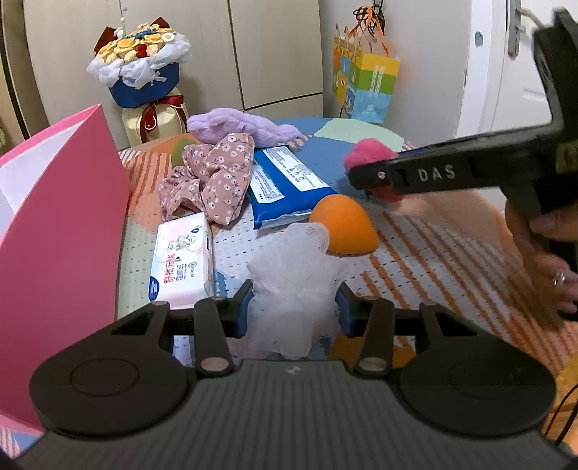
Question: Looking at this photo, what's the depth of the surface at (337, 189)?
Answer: Approximately 10.1in

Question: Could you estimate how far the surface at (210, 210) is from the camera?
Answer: Approximately 8.2in

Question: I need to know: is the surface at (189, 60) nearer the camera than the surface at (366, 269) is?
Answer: No

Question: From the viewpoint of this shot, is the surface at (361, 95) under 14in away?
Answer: No

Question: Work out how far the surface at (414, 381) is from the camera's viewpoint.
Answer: Approximately 2.0in

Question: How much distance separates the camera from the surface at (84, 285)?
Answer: Approximately 5.2in

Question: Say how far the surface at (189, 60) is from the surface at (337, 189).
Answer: Approximately 31.1in

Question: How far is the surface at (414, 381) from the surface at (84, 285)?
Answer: Approximately 7.1in

